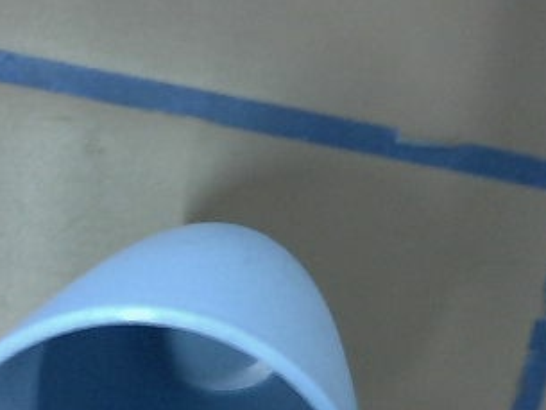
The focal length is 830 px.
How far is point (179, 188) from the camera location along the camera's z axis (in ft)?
0.89

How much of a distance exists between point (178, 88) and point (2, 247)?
0.08m

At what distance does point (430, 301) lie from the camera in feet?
0.90

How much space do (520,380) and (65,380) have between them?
154 mm

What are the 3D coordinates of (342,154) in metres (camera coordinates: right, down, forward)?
(0.022, -0.016, 0.266)

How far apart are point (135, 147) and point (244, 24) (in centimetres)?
5.3

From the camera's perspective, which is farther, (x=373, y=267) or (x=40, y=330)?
(x=373, y=267)

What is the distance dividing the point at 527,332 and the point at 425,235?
0.157 feet

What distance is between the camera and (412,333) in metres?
0.28

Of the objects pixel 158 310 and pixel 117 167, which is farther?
pixel 117 167

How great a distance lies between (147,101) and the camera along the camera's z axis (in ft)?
0.87

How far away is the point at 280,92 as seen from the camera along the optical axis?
0.26 meters

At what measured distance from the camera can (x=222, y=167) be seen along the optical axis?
0.880 ft

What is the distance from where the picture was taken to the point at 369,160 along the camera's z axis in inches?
10.50

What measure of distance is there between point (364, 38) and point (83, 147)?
0.10 meters

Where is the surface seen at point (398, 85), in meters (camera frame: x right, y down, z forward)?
(0.040, -0.038, 0.262)

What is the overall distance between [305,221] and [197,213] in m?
0.04

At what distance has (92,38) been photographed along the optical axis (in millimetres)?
262

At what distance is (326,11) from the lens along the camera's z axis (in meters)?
0.26

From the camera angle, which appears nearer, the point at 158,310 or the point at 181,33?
the point at 158,310

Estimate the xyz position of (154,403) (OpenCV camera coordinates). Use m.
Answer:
(-0.033, 0.056, 0.238)
